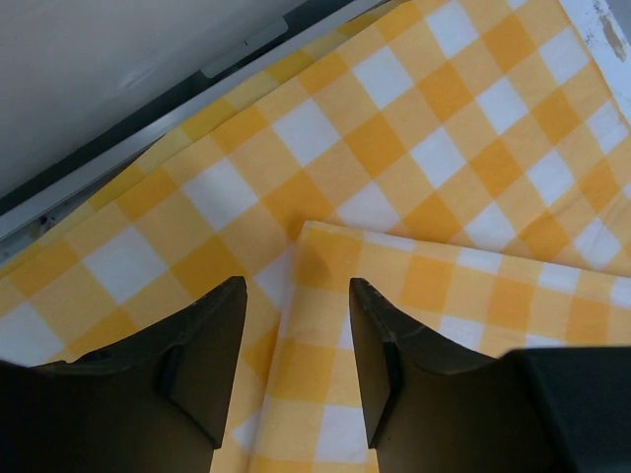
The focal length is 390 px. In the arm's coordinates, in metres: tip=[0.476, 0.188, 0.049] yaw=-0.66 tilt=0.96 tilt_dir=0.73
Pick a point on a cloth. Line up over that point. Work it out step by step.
Cloth: at (393, 149)
Where the gripper would land: (289, 280)
Error right in the picture: about 0.057 m
Error up in the picture: about 0.067 m
Picture right, in the arm's axes = (cos(yaw), sin(yaw)) = (cos(-0.66), sin(-0.66)) = (0.790, -0.613)
Picture up, in the arm's axes = (-sin(yaw), cos(yaw)) = (0.613, 0.790)
Move = error right * picture right + error up * picture up = 0.057 * (0.790, -0.613) + 0.067 * (0.613, 0.790) = (0.086, 0.018) m
Goal = tip + move = (0.476, 0.188) + (0.086, 0.018) = (0.562, 0.206) m
Length of the move = sqrt(0.086^2 + 0.018^2) = 0.088 m
Already lined up (within 0.02 m)? 0.088 >= 0.02, so no
